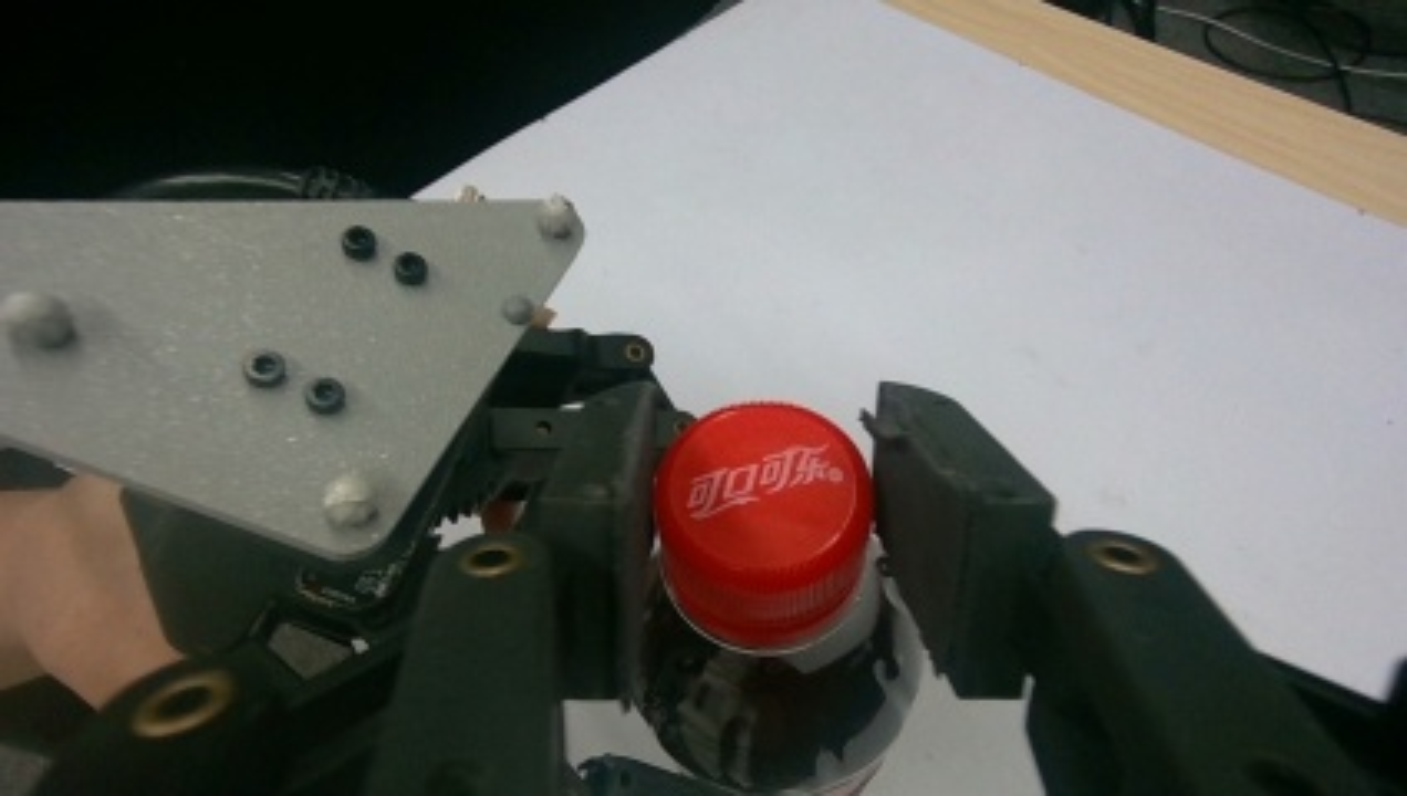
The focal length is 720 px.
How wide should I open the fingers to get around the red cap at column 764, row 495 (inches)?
about 1.0 inches
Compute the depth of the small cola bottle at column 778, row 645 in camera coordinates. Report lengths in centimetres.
about 9.2 centimetres
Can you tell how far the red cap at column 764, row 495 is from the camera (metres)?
about 0.090 metres
